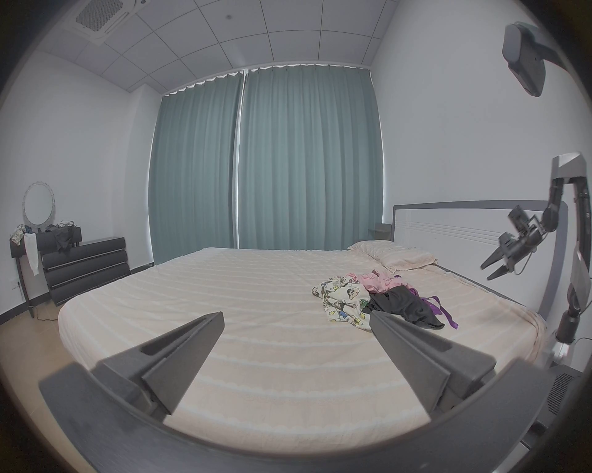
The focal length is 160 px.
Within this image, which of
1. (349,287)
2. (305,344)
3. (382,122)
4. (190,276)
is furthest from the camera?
(382,122)

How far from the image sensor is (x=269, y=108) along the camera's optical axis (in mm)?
1691

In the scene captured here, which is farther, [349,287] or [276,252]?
[276,252]

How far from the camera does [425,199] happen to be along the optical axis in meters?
1.013

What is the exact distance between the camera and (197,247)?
199.7 cm

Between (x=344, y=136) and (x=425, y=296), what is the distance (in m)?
1.868

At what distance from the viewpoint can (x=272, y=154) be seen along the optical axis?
5.824ft

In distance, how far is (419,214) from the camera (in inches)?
42.65

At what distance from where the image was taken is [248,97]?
1671 millimetres

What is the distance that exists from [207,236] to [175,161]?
4.034 feet

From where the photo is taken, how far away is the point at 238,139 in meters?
1.756

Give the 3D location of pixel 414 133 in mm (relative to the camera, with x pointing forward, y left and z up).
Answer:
(1039, -1033, 899)

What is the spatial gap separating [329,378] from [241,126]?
2.386m

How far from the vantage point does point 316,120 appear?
5.547 feet

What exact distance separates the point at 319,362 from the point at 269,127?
220.7cm

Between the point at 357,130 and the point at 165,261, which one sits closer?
the point at 357,130

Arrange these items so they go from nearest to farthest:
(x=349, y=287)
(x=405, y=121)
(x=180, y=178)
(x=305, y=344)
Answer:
(x=305, y=344), (x=349, y=287), (x=405, y=121), (x=180, y=178)

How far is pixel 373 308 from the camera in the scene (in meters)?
0.486

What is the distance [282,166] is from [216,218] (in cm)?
105.9

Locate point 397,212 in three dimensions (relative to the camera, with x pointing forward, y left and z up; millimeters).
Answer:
(1423, -1017, 244)

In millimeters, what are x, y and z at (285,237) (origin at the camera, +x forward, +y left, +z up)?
(1906, 116, -9)

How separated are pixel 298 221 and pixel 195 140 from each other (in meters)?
1.824

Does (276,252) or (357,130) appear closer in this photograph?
(276,252)
